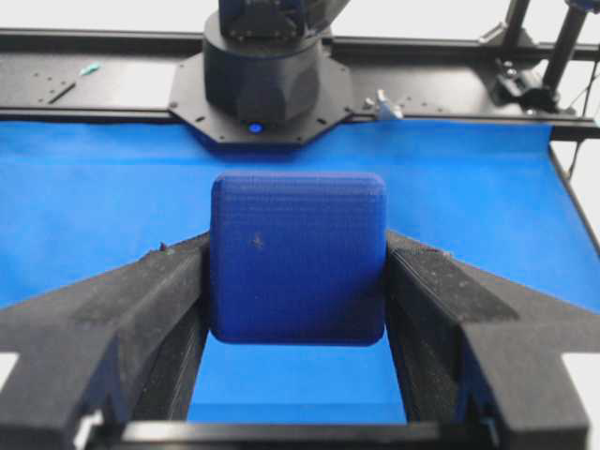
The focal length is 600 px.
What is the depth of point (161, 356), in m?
0.131
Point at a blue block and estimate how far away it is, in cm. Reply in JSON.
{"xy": [298, 257], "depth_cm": 14.3}
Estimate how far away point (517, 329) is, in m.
0.091
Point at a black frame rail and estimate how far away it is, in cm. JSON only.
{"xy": [103, 114], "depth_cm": 63.0}
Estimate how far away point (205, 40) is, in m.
0.595
